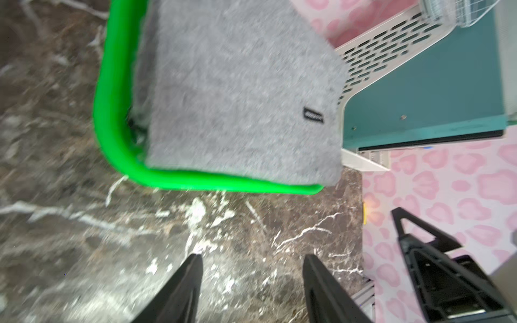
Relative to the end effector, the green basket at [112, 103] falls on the left.
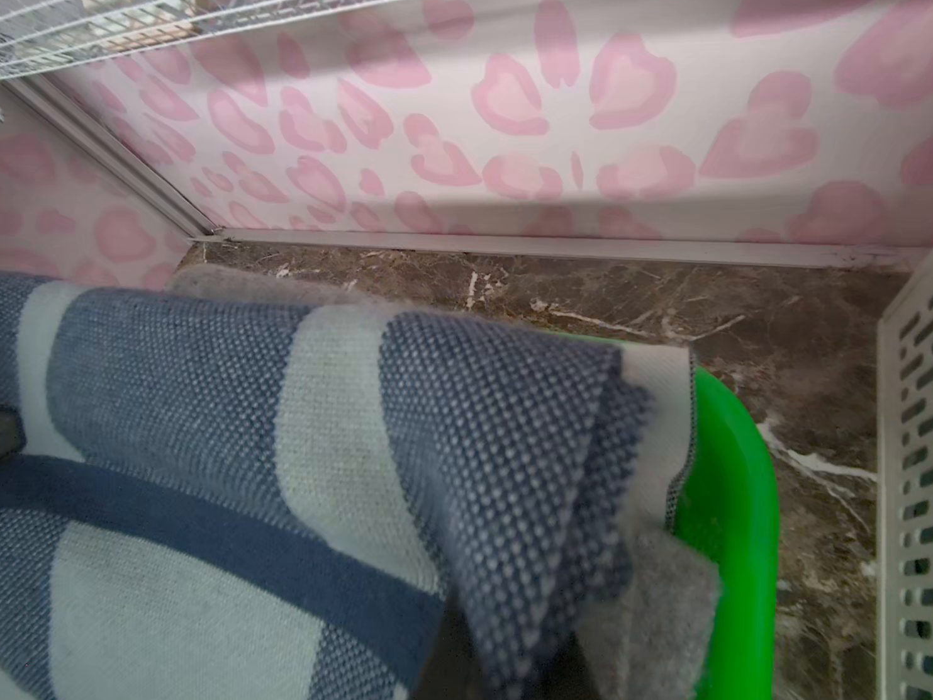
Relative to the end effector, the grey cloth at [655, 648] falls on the right.
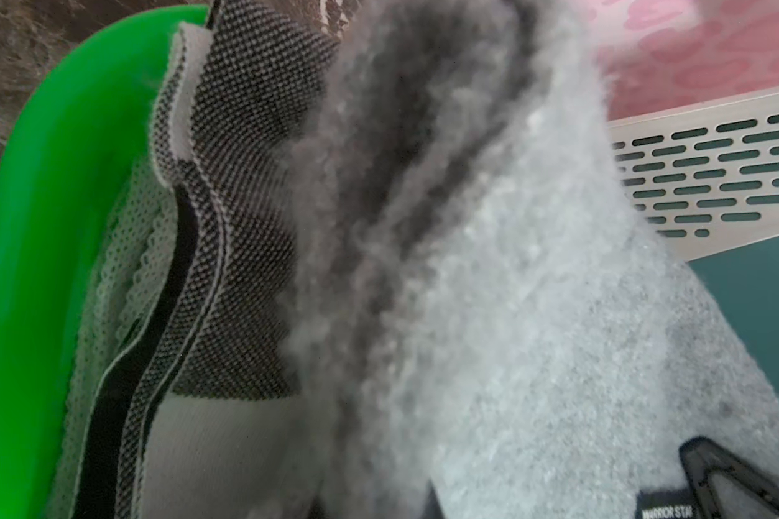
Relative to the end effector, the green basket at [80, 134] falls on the left.
